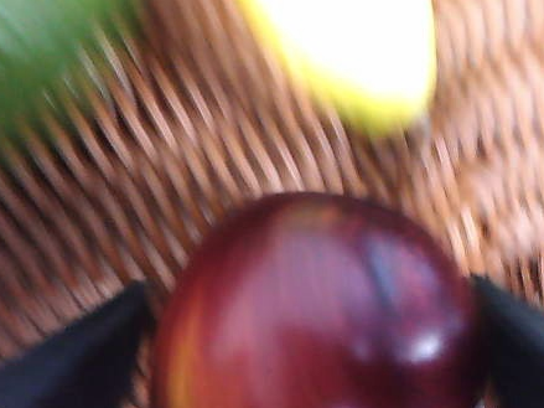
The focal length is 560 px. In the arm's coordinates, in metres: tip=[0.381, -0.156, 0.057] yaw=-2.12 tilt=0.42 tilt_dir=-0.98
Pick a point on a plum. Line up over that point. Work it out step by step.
Plum: pixel (314, 331)
Going straight down, the gripper lands at: (316, 293)
Gap right in the image ≈ -0.006 m
Gap up in the image ≈ 0.001 m
Image right, in the arm's axes = (cos(yaw), sin(yaw)) = (cos(-2.12), sin(-2.12)) = (-0.522, -0.853)
Image up, in the arm's axes = (-sin(yaw), cos(yaw)) = (0.853, -0.522)
Move = gap right * image right + gap up * image up = -0.006 * (-0.522, -0.853) + 0.001 * (0.853, -0.522) = (0.004, 0.005) m
New position = tip + move = (0.381, -0.156) + (0.004, 0.005) = (0.385, -0.151) m
Length of the move = sqrt(0.004^2 + 0.005^2) = 0.006 m
Lined up to begin with (within 0.02 m)? 0.006 < 0.02, so yes
